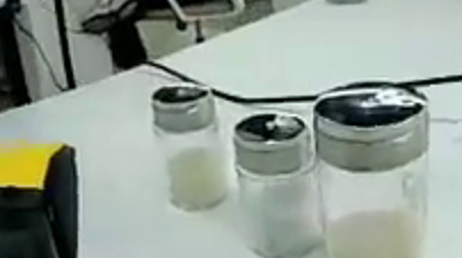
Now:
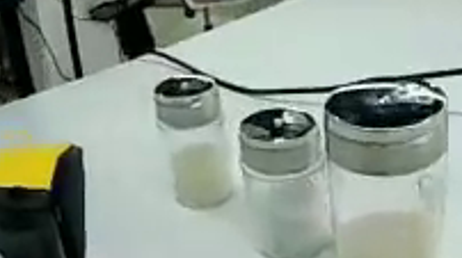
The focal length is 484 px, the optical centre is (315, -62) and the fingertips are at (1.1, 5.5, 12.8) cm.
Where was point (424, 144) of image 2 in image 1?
[404, 143]
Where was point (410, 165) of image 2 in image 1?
[391, 161]
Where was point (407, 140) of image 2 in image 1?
[389, 138]
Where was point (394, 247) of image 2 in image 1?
[380, 243]
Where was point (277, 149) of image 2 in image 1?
[269, 150]
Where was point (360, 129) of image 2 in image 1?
[346, 128]
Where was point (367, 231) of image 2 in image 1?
[354, 229]
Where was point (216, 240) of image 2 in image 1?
[209, 240]
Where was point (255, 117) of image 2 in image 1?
[247, 122]
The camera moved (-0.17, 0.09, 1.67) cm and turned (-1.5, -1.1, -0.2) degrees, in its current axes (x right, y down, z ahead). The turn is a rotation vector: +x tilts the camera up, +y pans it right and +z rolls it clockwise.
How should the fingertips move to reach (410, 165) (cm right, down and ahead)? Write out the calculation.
In image 1: (391, 161)
Lens distortion: large, but it mostly cancels out here
Without the rotation = (391, 161) rotated by (1.5, 1.1, 0.2) degrees = (399, 147)
Parallax in y = 147 − 165 = -18 px
Pixels from centre = 147 − (-62) = 209 px
Depth = (focal length × move down − pixels from centre × move ahead) / parallax = (484 × 0.09 − 209 × 1.67) / (-18) = (43.56 − 349.03) / (-18) = -305.47 / (-18) = 17.0 cm
Right of the camera ≈ 3.7 cm
Down from the camera ≈ 8.9 cm
From the fingertips = (right, down, depth) − fingertips = (3.7, 8.9, 17.0) − (1.1, 5.5, 12.8) = (2.6, 3.4, 4.2) cm
Is that point where the fingertips would close? no
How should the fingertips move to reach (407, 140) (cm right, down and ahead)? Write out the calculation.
In image 1: (389, 138)
Lens distortion: large, but it mostly cancels out here
Without the rotation = (389, 138) rotated by (1.5, 1.1, 0.2) degrees = (397, 124)
Parallax in y = 124 − 140 = -16 px
Pixels from centre = 124 − (-62) = 186 px
Depth = (focal length × move down − pixels from centre × move ahead) / parallax = (484 × 0.09 − 186 × 1.67) / (-16) = (43.56 − 310.62) / (-16) = -267.06 / (-16) = 16.7 cm
Right of the camera ≈ 3.4 cm
Down from the camera ≈ 7.6 cm
From the fingertips = (right, down, depth) − fingertips = (3.4, 7.6, 16.7) − (1.1, 5.5, 12.8) = (2.3, 2.1, 3.9) cm
Is that point where the fingertips would close? no
